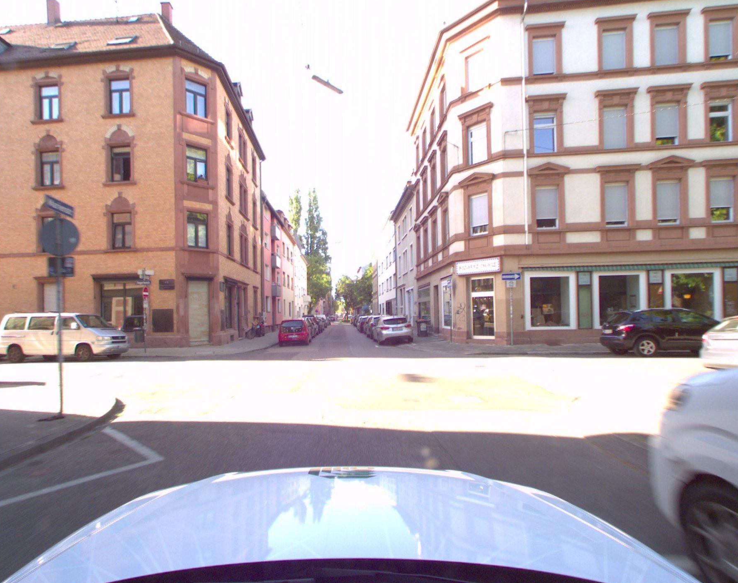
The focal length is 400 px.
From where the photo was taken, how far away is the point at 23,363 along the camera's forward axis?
14.9 m

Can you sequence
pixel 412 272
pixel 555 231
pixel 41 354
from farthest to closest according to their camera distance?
pixel 412 272 → pixel 555 231 → pixel 41 354

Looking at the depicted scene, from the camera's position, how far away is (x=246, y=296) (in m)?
26.7

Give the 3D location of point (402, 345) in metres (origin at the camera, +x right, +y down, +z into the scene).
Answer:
(1.61, 2.66, 20.15)

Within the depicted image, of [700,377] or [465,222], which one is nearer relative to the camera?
[700,377]

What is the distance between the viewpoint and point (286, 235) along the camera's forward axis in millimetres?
46855

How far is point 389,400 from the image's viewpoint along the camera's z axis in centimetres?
698

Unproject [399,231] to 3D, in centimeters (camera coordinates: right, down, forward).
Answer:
(281, -567, 3946)

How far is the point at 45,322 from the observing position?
1596 cm

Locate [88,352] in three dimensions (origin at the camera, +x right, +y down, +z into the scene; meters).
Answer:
(-10.49, 2.23, 14.17)

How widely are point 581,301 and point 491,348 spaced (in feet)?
15.3

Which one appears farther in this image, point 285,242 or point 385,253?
point 385,253

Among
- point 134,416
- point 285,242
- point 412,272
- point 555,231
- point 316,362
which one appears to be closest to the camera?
point 134,416

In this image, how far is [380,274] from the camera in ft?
196

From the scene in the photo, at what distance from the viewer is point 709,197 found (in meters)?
18.3

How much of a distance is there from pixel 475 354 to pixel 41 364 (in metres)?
16.7

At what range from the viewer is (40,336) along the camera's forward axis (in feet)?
47.0

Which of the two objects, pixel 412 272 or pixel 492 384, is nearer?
pixel 492 384

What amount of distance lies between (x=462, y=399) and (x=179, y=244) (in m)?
16.5

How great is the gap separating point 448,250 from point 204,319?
1295 centimetres

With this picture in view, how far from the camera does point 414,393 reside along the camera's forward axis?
762 cm

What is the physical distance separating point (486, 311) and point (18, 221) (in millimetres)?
24420

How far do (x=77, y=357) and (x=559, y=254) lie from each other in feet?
65.4
